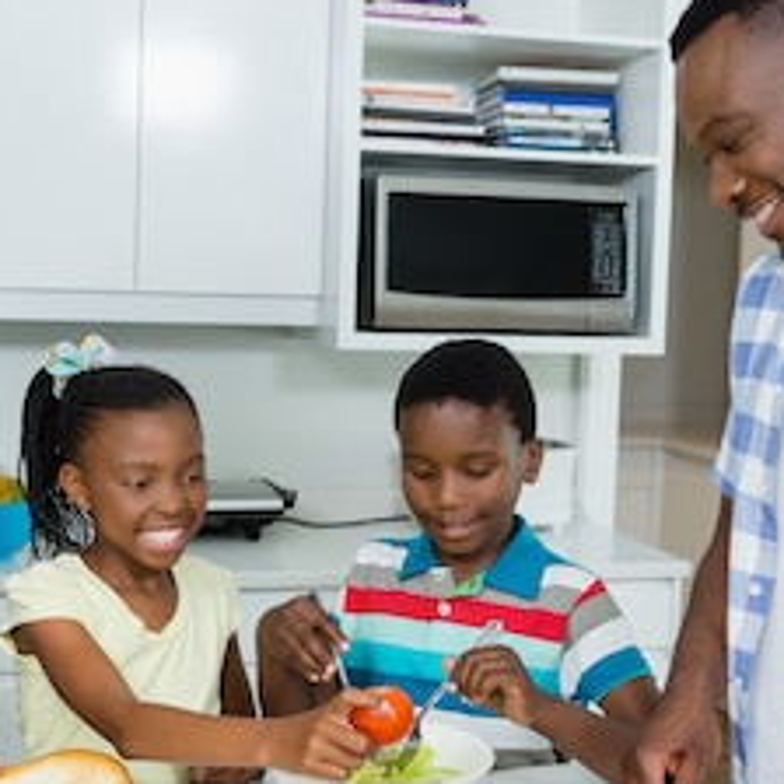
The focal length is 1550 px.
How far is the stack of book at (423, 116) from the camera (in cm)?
297.5
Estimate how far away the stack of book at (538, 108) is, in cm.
306.2
